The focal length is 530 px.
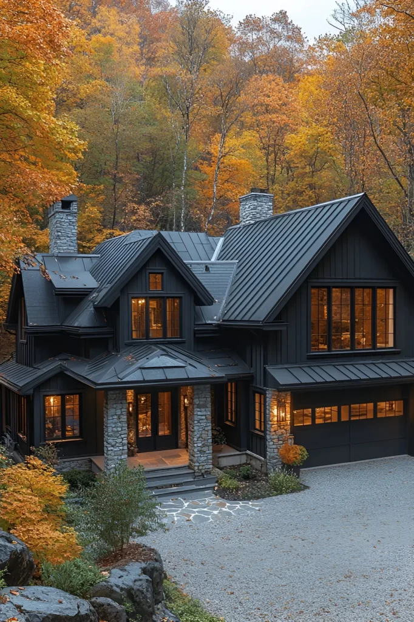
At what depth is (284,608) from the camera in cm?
830

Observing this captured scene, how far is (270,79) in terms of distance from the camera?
34094 mm

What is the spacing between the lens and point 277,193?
1277 inches

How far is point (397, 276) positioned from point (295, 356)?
4.51m

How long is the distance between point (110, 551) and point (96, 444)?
23.7 feet

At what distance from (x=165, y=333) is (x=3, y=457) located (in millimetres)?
6779

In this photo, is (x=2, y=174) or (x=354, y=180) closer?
(x=2, y=174)

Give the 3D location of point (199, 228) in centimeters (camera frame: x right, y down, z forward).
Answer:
(-46, -503, 3228)

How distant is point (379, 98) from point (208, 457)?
16569mm

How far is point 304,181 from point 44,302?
2017 centimetres

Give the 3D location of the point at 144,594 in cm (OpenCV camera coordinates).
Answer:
(-87, 392, 732)

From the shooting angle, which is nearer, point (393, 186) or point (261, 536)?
point (261, 536)

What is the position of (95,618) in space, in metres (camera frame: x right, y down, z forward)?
(-1.31, 3.59, 6.17)

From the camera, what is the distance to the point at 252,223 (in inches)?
795

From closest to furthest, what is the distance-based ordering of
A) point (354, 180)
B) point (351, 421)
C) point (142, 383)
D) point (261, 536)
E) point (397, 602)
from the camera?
1. point (397, 602)
2. point (261, 536)
3. point (142, 383)
4. point (351, 421)
5. point (354, 180)

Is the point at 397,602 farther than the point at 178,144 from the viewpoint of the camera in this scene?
No

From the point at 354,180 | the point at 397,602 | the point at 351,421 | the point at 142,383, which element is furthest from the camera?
the point at 354,180

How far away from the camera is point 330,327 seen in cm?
1580

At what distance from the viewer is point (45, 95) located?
15.1 metres

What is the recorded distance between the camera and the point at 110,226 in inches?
1140

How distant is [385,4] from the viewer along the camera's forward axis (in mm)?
15883

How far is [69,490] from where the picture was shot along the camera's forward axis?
13.8 metres

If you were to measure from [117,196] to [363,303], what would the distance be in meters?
17.2
